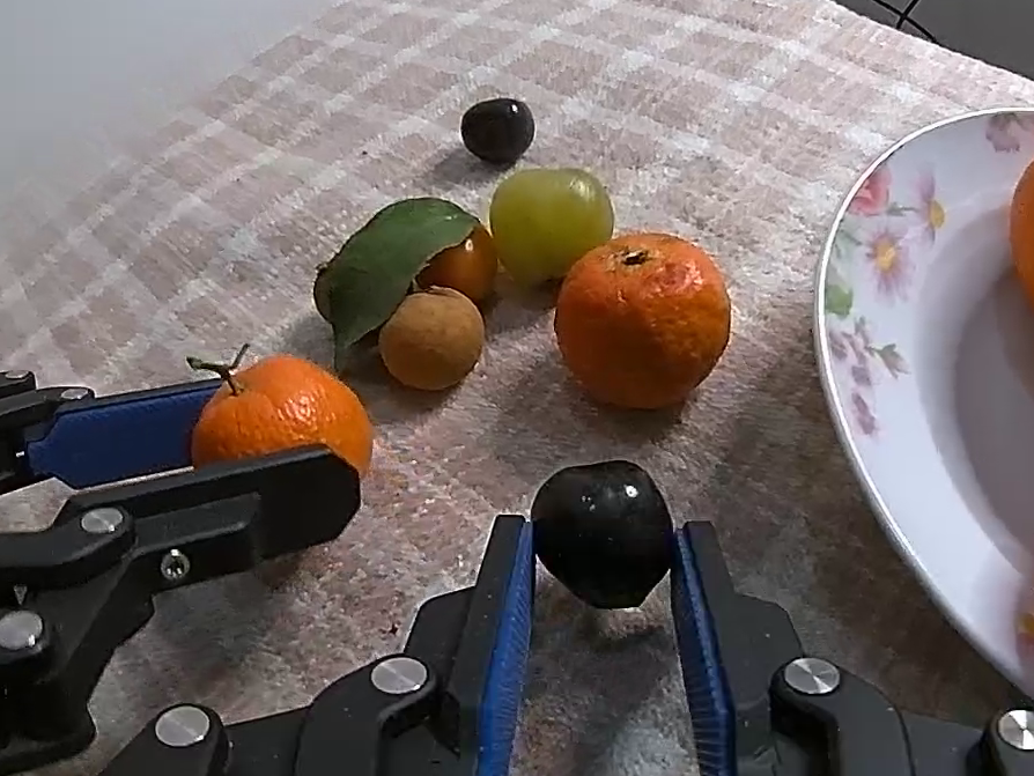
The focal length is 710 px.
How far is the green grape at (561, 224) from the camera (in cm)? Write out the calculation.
Real span: about 3.3 cm
Endpoints: (490, 234), (614, 217)
Apparent span = sqrt((614 - 490)^2 + (234 - 217)^2) = 125 px
Depth = focal length * real span / apparent span = 710 * 3.3 / 125 = 18.7 cm
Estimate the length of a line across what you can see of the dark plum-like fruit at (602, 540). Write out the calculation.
Real span: about 2.7 cm
Endpoints: (597, 462), (608, 610)
Apparent span = sqrt((608 - 597)^2 + (610 - 462)^2) = 148 px
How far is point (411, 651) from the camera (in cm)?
8.4
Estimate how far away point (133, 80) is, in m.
0.297
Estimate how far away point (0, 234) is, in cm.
26.7
